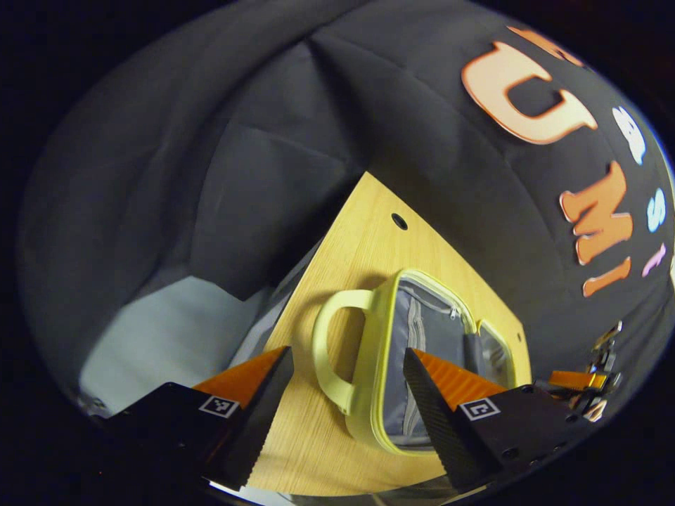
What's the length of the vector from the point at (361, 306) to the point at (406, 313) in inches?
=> The estimated distance from the point at (406, 313) to the point at (361, 306) is 3.2 inches.
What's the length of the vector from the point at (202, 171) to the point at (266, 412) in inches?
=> The estimated distance from the point at (266, 412) to the point at (202, 171) is 25.4 inches.
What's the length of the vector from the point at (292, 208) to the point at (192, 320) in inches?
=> The estimated distance from the point at (192, 320) to the point at (292, 208) is 25.6 inches.
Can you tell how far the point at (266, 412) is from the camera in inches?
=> The camera sees the point at (266, 412) at a depth of 3.1 inches.
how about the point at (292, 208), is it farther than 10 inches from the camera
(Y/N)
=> Y
